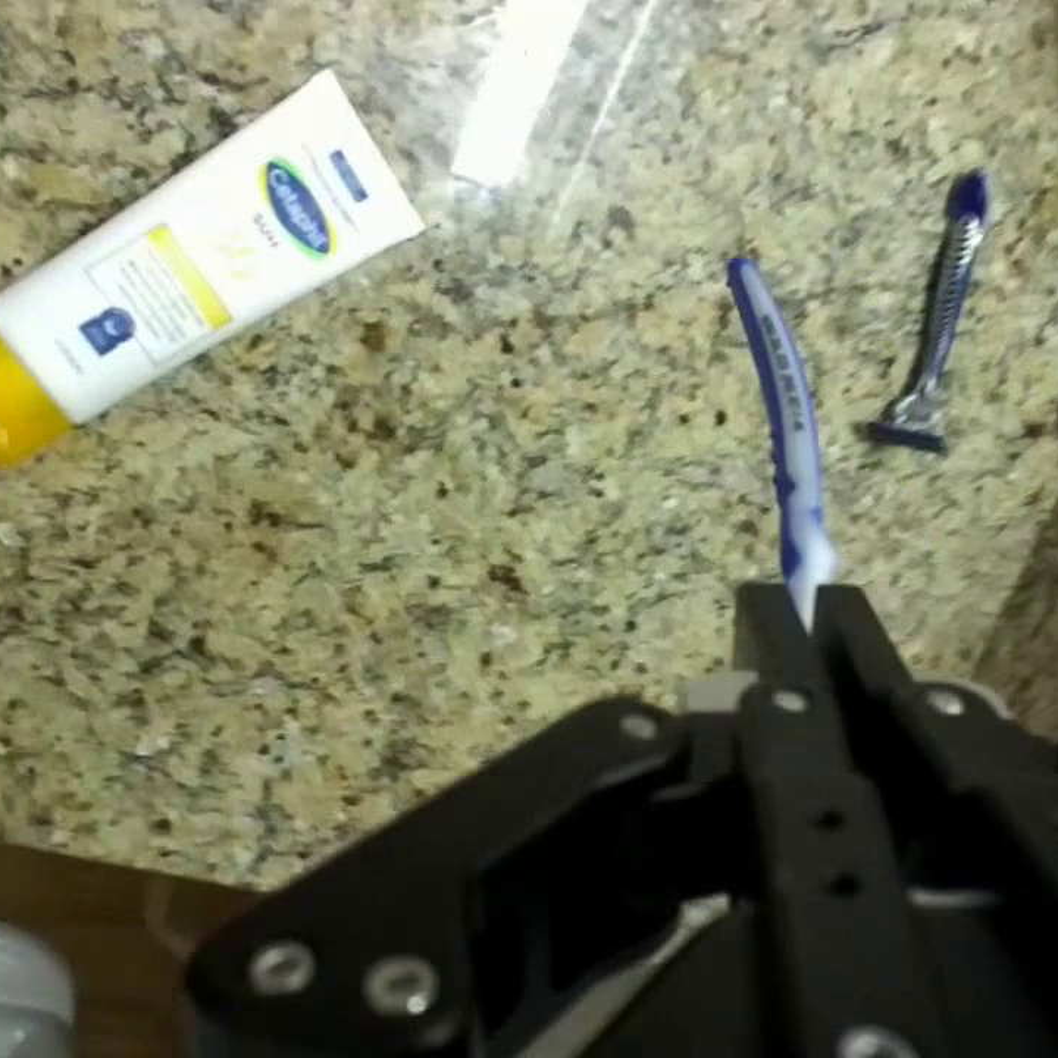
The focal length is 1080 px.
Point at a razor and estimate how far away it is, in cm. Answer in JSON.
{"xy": [945, 318], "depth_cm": 48.7}
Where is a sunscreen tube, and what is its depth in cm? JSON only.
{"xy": [163, 279], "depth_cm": 34.6}
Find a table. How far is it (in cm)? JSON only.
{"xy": [268, 663], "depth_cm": 42.0}
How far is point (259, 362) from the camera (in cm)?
38.7
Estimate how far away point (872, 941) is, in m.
0.080
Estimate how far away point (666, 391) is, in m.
0.455
